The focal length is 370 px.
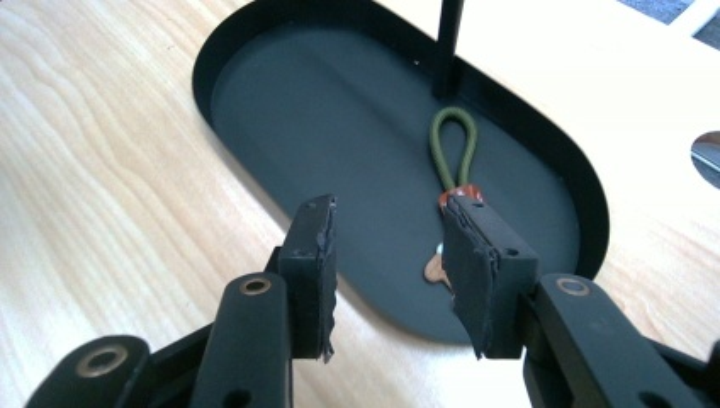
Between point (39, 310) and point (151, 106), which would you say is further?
point (151, 106)

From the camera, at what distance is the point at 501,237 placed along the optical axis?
7.9cm

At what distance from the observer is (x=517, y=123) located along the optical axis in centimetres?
24.0

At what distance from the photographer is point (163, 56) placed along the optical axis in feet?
1.01

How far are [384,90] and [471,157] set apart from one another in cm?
8.3

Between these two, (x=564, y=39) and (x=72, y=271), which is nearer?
(x=72, y=271)

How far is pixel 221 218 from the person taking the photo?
243mm

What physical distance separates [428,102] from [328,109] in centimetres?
7.3

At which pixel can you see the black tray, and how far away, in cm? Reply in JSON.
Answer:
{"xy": [255, 51], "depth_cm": 30.2}

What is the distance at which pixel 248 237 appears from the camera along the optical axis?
0.775 ft

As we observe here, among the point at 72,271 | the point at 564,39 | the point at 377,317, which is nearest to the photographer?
the point at 377,317

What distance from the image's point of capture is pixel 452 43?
23.0cm

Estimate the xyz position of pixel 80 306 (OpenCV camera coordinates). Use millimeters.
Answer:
(-171, 64, 225)

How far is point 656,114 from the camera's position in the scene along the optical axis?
253 mm

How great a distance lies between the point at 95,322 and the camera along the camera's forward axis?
0.724 feet

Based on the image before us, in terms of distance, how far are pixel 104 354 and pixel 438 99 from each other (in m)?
0.26

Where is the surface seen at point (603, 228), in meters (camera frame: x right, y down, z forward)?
(0.132, 0.014, 0.198)

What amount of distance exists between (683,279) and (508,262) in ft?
0.68
